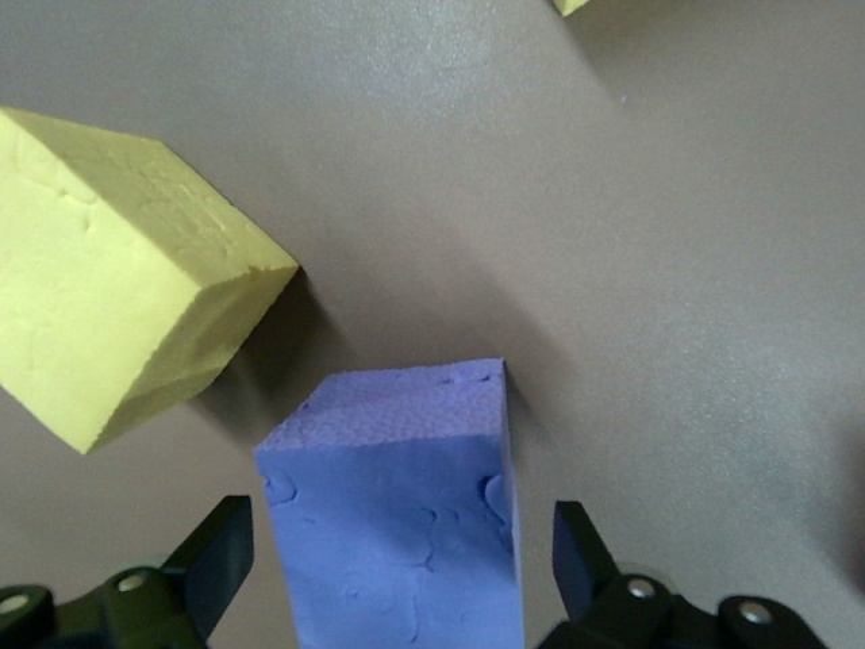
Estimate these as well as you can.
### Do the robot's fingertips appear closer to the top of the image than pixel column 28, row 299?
no

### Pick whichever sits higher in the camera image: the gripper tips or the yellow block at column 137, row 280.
the yellow block at column 137, row 280

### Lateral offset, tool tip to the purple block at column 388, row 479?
0.1 cm left

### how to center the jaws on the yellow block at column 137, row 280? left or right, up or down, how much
5.9 cm left, 7.7 cm up

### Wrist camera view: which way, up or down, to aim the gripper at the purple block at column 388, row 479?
up

